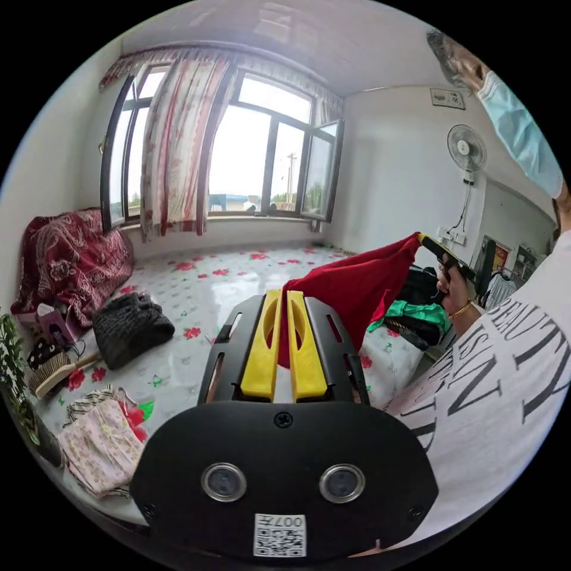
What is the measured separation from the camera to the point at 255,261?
4.934 feet

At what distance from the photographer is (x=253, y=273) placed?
4.185 feet

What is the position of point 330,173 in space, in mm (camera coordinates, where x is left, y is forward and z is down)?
(-572, 1917, -1591)

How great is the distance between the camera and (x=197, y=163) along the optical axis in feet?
3.814

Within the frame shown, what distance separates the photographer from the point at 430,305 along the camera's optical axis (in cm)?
76.8

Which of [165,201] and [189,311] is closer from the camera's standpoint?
[189,311]

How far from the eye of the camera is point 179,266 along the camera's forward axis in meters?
1.218

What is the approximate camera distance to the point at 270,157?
1.739 metres

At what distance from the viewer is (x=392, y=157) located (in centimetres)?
133.3

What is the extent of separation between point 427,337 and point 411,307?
0.680 ft

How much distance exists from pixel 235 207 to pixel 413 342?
2116 mm

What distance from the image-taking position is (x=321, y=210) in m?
2.169

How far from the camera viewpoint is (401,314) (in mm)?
817

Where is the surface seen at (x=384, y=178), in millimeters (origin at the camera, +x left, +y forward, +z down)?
(-1134, 1516, -1311)

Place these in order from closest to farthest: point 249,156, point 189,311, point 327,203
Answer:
1. point 189,311
2. point 249,156
3. point 327,203

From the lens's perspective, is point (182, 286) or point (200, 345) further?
point (182, 286)

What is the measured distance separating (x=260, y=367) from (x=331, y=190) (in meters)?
2.412

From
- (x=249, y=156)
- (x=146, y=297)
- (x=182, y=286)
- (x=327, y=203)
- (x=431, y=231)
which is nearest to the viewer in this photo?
(x=146, y=297)

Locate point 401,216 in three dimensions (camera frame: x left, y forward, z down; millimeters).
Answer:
(-1242, 1488, -804)

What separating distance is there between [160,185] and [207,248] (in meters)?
0.794

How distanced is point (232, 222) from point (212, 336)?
1.360 meters

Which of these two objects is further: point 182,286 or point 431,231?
point 431,231

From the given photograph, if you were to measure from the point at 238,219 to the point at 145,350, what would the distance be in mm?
1527
